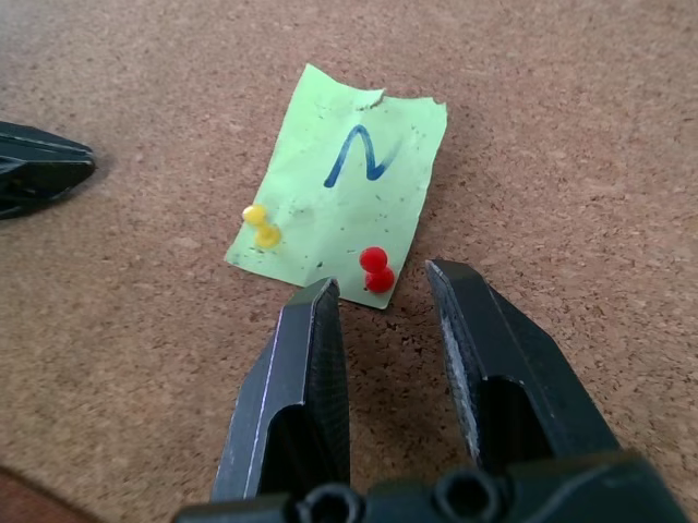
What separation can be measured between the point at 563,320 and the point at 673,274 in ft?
0.11

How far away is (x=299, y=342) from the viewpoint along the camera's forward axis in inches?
3.01

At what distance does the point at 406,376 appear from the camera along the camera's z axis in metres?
0.11

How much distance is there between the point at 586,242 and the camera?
4.80 inches

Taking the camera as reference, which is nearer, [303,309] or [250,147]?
[303,309]

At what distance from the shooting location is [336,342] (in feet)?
0.31

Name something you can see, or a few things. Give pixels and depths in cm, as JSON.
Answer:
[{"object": "red pushpin", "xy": [376, 269], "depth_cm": 11.3}, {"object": "green note", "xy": [346, 196], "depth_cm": 13.9}, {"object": "yellow pushpin", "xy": [261, 226], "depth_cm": 12.7}]

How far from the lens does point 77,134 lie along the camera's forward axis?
0.17 m

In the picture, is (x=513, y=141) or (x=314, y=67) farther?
(x=314, y=67)

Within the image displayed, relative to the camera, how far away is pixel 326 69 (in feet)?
0.56

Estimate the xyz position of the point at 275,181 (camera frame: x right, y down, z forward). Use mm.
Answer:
(-23, -27, 147)

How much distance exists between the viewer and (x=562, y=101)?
146 millimetres

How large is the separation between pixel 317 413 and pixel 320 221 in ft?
0.26

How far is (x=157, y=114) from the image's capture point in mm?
172

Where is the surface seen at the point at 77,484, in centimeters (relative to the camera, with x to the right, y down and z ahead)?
(-6.4, 5.4, 10.2)

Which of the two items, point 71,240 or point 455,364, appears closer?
point 455,364

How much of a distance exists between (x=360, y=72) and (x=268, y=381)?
0.14m

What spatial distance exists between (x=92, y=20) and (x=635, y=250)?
26.0 centimetres
